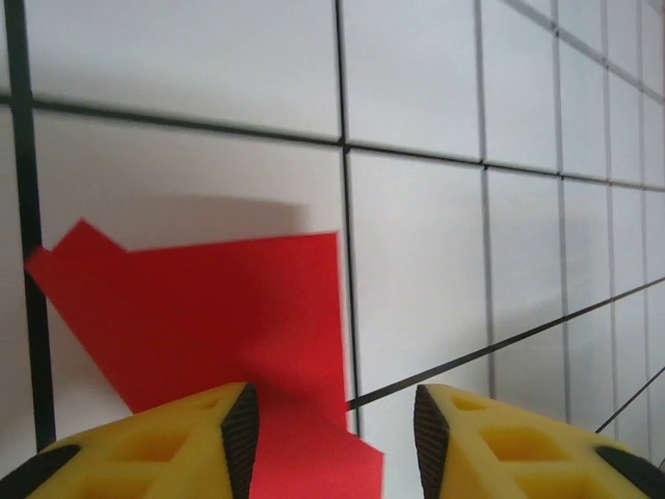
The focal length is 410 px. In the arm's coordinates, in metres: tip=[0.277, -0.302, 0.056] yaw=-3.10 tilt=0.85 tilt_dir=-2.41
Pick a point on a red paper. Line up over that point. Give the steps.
Red paper: pixel (209, 301)
Where the gripper would land: (261, 373)
Gap right in the image ≈ -0.017 m
Gap up in the image ≈ 0.022 m
Image right, in the arm's axes = (cos(yaw), sin(yaw)) = (cos(-3.10), sin(-3.10)) = (-0.999, -0.042)
Image up, in the arm's axes = (-sin(yaw), cos(yaw)) = (0.042, -0.999)
Move = gap right × image right + gap up × image up = -0.017 × (-0.999, -0.042) + 0.022 × (0.042, -0.999) = (0.018, -0.021) m
New position = tip + move = (0.277, -0.302) + (0.018, -0.021) = (0.295, -0.323) m
Length of the move = √(0.018² + (-0.021)²) = 0.028 m
Lined up to begin with (within 0.02 m)? 0.028 ≥ 0.02, so no
